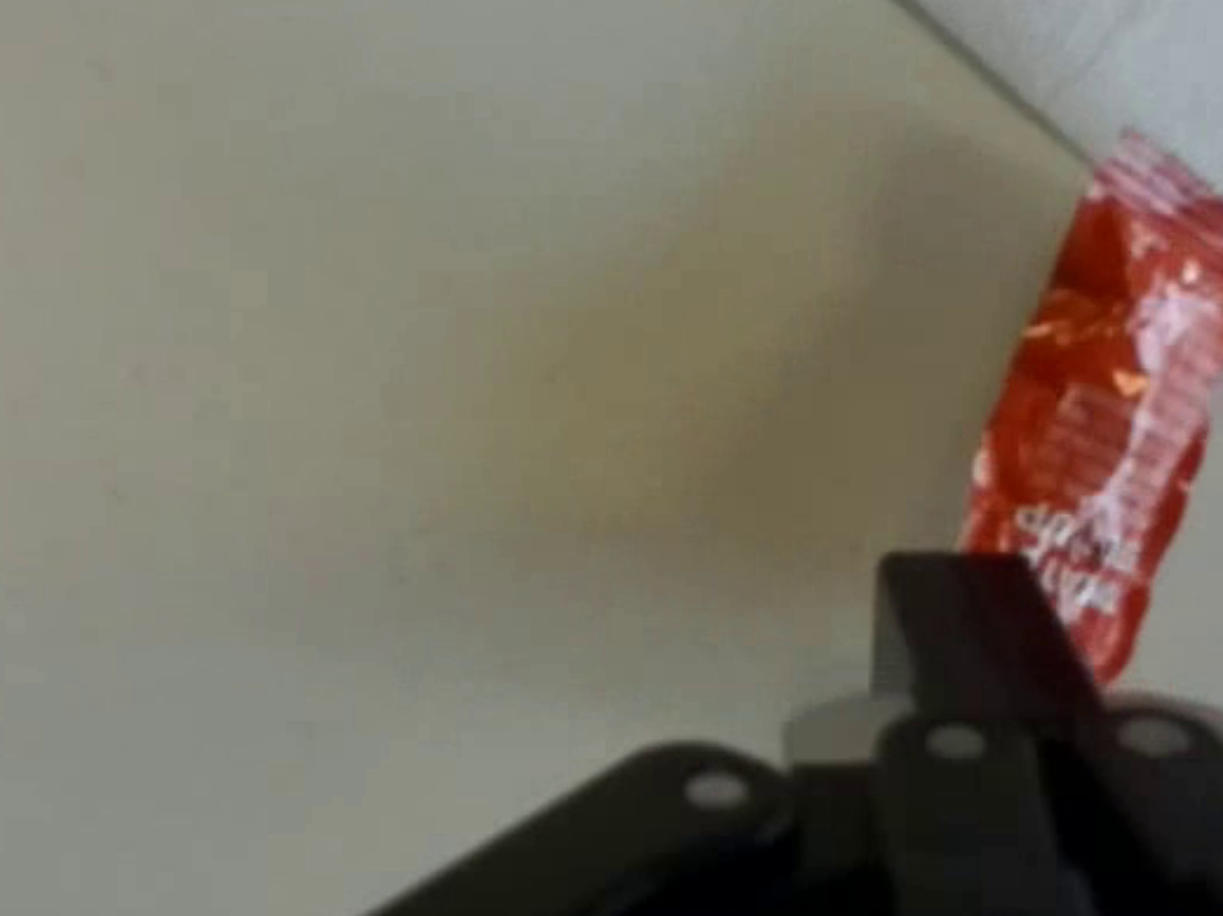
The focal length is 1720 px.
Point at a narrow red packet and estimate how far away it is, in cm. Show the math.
Position in the image: (1139, 337)
Edge pixels: (1009, 364), (1203, 442)
Size in pixels = √((1203 − 1009)² + (442 − 364)²) = 209 px
Physical size ≈ 2.2 cm
Depth = focal length × physical size ÷ size in pixels = 1720 × 2.2 ÷ 209 = 18.1 cm
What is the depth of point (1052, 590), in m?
0.181
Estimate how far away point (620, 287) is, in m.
0.182
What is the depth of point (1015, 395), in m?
0.183
